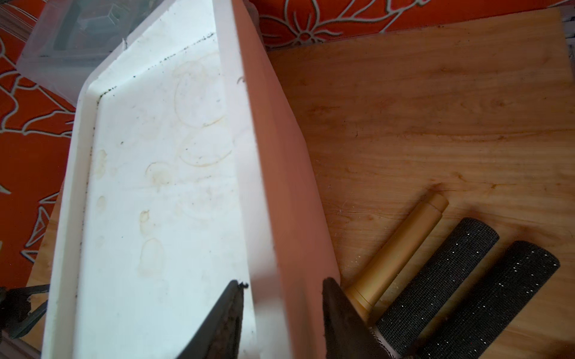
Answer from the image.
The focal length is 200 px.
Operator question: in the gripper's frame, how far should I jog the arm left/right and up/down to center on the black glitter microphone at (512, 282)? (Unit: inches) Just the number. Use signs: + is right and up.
(10.8, -5.0)
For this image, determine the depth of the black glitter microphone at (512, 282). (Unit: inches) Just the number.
9.5
